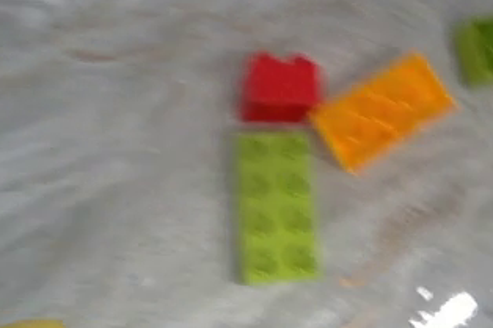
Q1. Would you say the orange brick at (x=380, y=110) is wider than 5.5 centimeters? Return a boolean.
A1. False

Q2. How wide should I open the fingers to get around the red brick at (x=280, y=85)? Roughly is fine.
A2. 3 centimeters

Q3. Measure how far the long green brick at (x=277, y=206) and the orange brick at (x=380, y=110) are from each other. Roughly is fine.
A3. 7 centimeters

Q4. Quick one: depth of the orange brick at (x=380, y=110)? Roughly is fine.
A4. 28 centimeters

